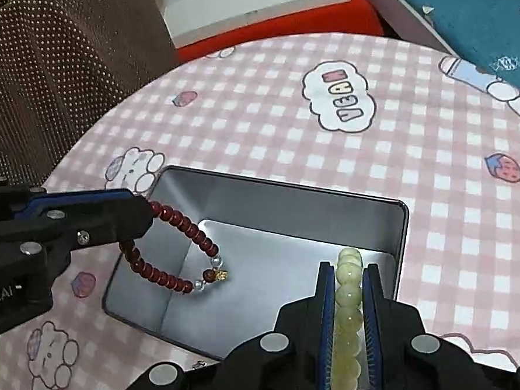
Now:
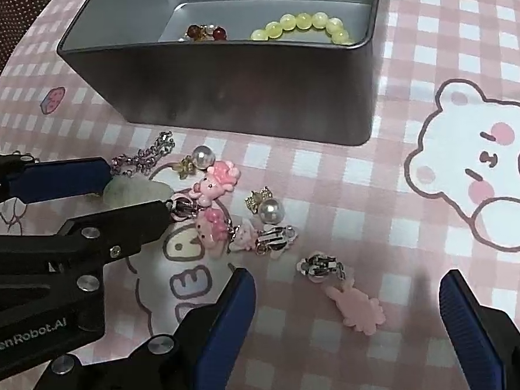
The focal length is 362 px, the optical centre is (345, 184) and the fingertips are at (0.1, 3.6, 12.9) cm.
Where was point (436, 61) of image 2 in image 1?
[434, 316]
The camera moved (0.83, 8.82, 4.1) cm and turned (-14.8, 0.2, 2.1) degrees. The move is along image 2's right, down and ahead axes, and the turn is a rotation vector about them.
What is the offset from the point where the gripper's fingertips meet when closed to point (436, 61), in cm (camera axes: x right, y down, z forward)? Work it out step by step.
Match in image 1: (434, 316)
Lens distortion: too large to triangulate
Depth ~ 18.0 cm
Right of the camera ~ 4.8 cm
Down from the camera ~ -6.5 cm
From the fingertips = (right, down, depth) - fingertips = (4.8, -6.5, 18.0) - (0.1, 3.6, 12.9) = (4.7, -10.1, 5.1) cm
Would closing now pinch that exact spot? no
